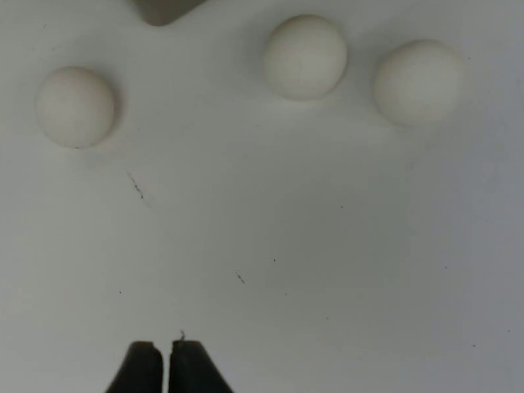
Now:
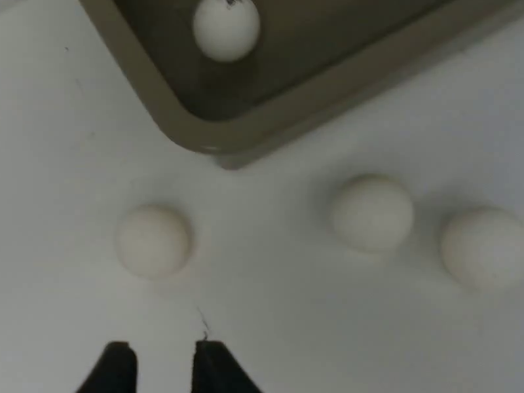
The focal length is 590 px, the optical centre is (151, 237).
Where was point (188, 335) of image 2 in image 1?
[124, 204]
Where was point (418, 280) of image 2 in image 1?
[353, 126]
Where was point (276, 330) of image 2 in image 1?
[212, 190]
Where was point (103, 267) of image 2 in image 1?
[29, 142]
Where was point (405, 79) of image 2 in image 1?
out of view
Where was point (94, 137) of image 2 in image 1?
[5, 0]
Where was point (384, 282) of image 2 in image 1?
[319, 131]
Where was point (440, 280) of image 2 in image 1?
[375, 123]
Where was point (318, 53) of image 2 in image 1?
out of view
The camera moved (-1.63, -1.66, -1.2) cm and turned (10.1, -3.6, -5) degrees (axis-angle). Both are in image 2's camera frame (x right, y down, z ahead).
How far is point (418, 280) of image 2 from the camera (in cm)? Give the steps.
Match in image 1: (353, 126)
Lens distortion: small
Corrected for the turn = (353, 126) rotated by (-10.1, 3.6, 5) degrees = (397, 250)
Parallax in y = 250 - 280 = -30 px
Pixels from centre = 250 - 237 = 13 px
Depth = (focal length · move down - pixels from centre · move ahead) / parallax = (590 · (-1.66) - 13 · (-1.2)) / (-30) = (-979.4 - (-15.6)) / (-30) = -963.8 / (-30) = 32.1 cm
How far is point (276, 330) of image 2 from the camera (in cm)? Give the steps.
Match in image 1: (212, 190)
Lens distortion: small
Corrected for the turn = (212, 190) rotated by (-10.1, 3.6, 5) degrees = (249, 301)
Parallax in y = 301 - 330 = -29 px
Pixels from centre = 301 - 237 = 64 px
Depth = (focal length · move down - pixels from centre · move ahead) / parallax = (590 · (-1.66) - 64 · (-1.2)) / (-29) = (-979.4 - (-76.8)) / (-29) = -902.6 / (-29) = 31.1 cm
